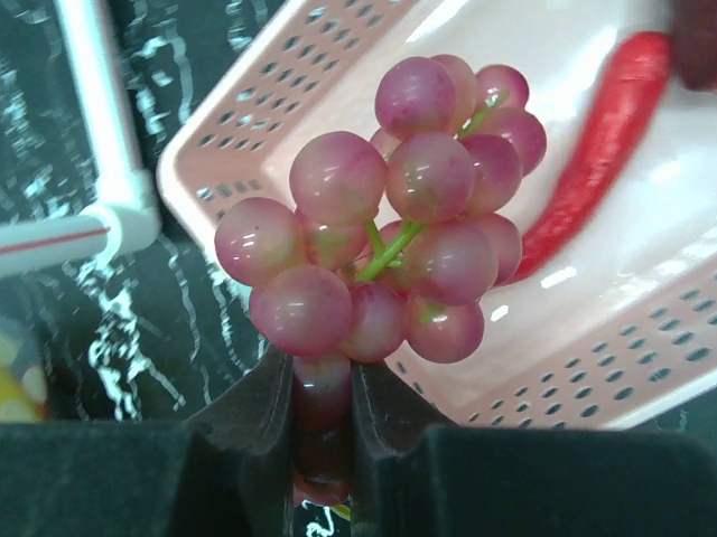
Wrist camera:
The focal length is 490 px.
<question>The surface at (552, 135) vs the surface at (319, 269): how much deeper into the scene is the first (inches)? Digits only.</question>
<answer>5.6</answer>
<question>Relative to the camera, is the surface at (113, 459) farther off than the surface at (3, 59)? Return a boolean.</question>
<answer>False</answer>
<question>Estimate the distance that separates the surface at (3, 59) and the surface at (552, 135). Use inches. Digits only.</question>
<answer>14.8</answer>
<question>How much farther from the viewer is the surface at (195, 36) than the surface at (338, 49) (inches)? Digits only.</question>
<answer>2.3</answer>
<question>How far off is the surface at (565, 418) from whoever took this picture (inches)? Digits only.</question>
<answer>8.5</answer>
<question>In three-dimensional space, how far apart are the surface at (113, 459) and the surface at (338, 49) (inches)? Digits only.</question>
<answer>9.2</answer>
